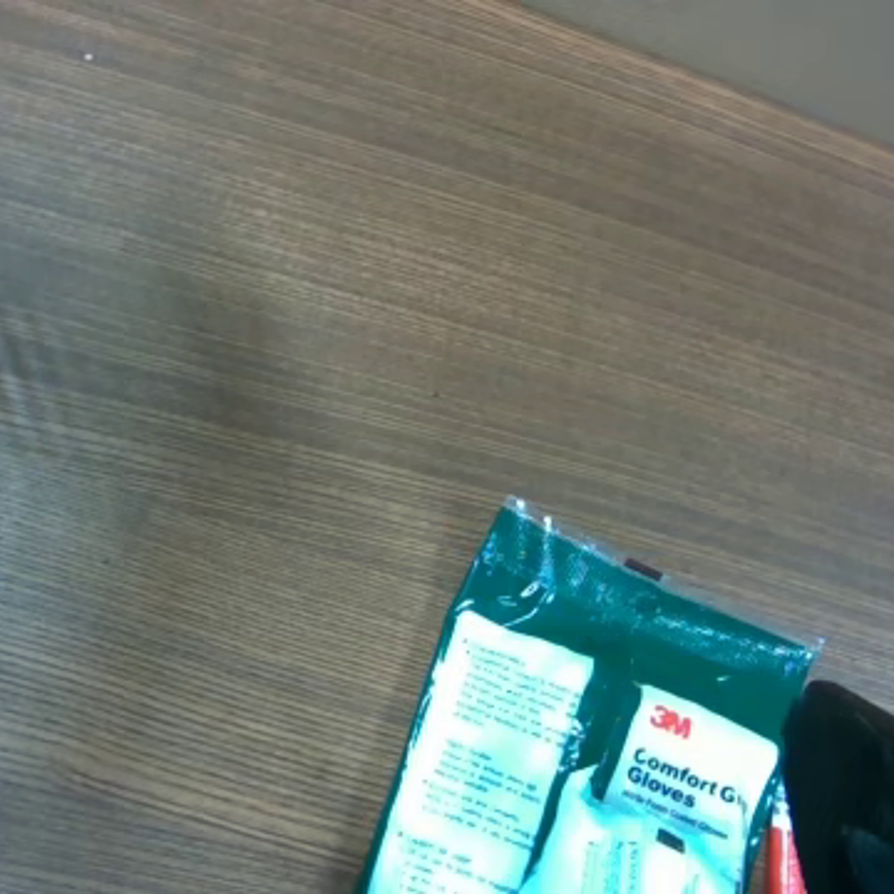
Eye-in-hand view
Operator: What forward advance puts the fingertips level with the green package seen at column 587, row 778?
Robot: 5.2 in
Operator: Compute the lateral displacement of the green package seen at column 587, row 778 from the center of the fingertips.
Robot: 3.1 in to the right
